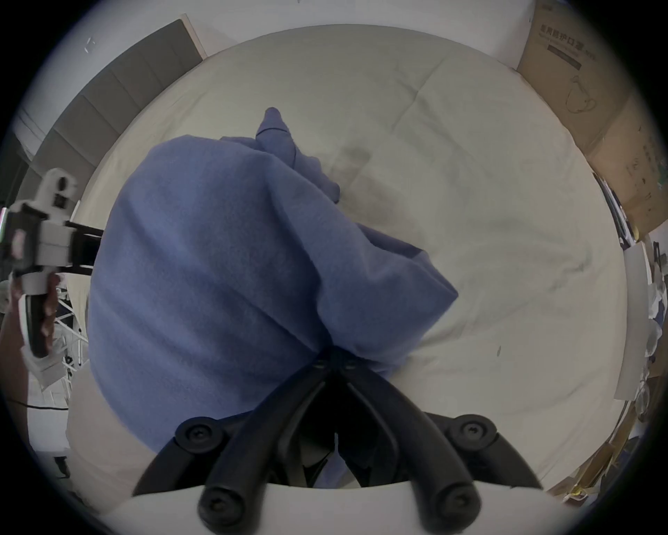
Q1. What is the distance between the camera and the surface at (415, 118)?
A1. Approximately 13.3 cm.

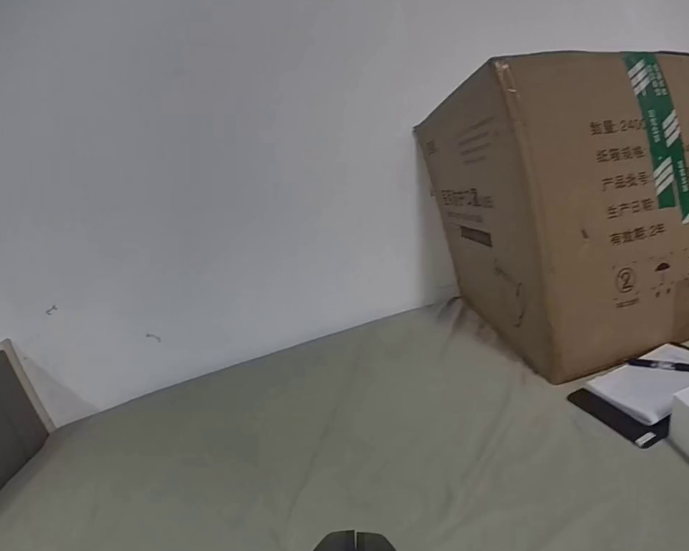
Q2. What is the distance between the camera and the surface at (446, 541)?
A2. Approximately 34.7 cm.

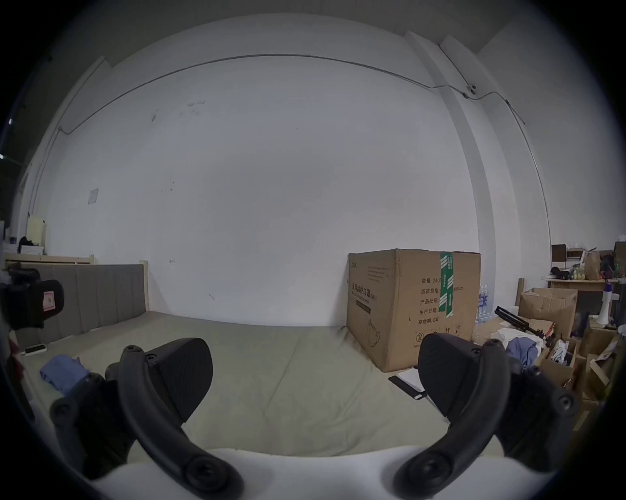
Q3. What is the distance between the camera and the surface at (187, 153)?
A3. Approximately 113.8 cm.

